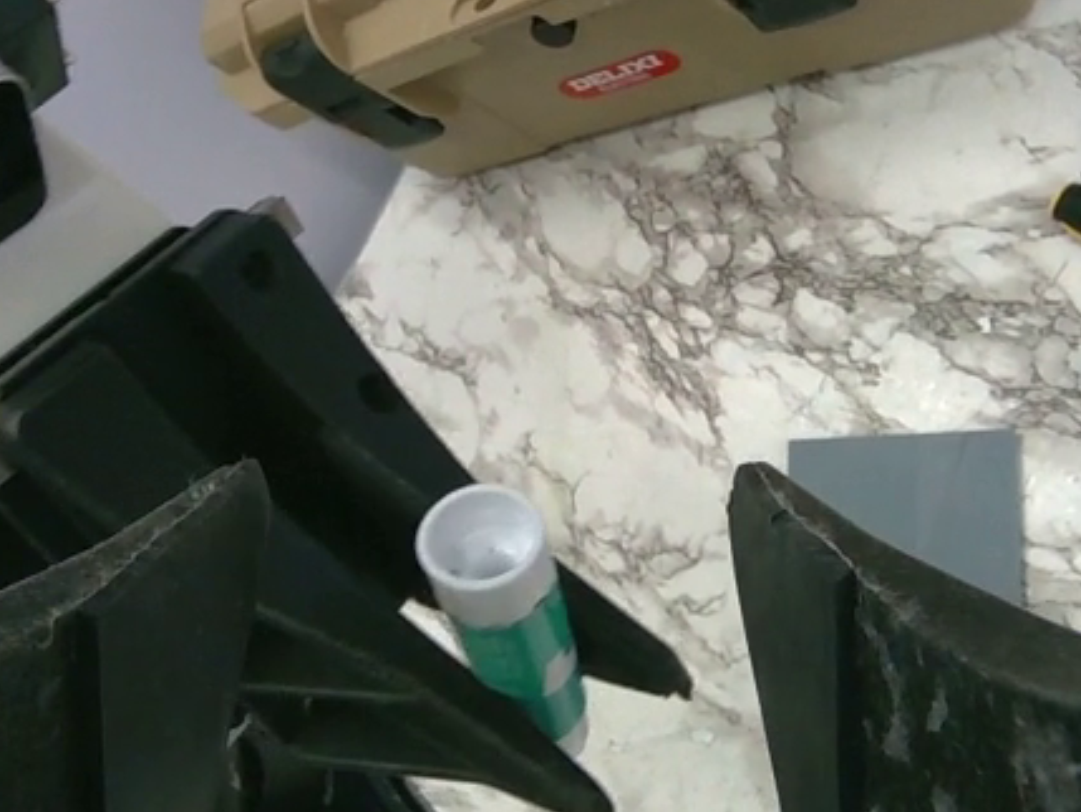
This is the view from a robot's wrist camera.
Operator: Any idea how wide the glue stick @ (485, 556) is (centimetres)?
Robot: around 1.9 cm
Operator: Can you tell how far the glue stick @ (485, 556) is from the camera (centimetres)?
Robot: around 15.3 cm
